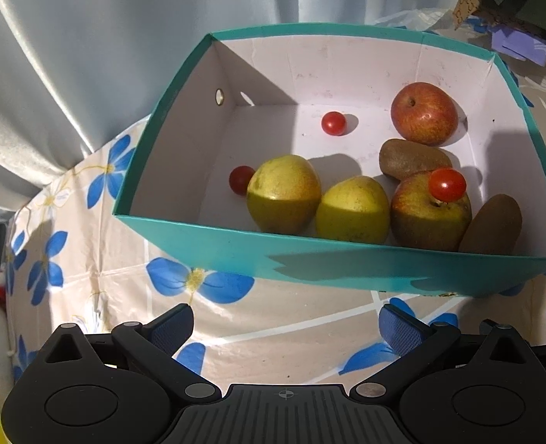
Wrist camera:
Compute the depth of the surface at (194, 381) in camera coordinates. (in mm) It's 63 millimetres away.
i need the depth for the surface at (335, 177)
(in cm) 27.0 centimetres from the camera.
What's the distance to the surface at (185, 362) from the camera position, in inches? Maybe 8.8 inches.
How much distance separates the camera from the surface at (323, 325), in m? About 0.218 metres.
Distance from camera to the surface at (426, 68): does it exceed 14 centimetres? yes
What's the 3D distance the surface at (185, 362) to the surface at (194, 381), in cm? Best guess: 18.7 centimetres.
